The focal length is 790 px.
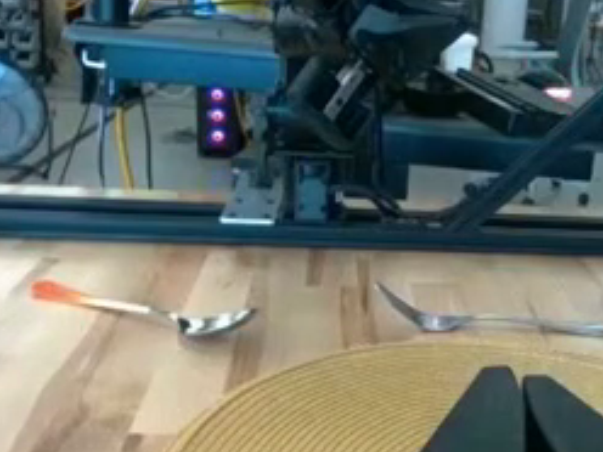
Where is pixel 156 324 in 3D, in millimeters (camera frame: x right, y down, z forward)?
(-74, 53, 436)

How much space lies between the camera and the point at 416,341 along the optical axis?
41.0 cm

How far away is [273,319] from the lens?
1.427ft

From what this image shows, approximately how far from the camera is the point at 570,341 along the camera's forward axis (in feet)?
1.373

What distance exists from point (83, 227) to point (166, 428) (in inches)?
9.43

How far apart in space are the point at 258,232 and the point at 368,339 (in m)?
0.177

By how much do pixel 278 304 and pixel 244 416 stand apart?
0.103 metres

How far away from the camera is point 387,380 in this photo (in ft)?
1.240

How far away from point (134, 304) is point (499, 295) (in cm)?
21.3

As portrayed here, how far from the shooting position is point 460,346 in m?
0.405

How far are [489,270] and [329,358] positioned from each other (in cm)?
17.8

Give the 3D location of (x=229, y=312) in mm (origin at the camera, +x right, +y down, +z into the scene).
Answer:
(-36, 47, 440)

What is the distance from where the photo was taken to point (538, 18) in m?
3.332

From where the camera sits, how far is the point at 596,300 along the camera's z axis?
18.80 inches

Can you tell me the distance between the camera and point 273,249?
537 millimetres

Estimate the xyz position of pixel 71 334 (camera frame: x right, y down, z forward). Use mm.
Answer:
(-114, 56, 429)

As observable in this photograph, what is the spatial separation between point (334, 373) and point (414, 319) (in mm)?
78

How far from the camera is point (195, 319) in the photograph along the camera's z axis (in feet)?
1.420
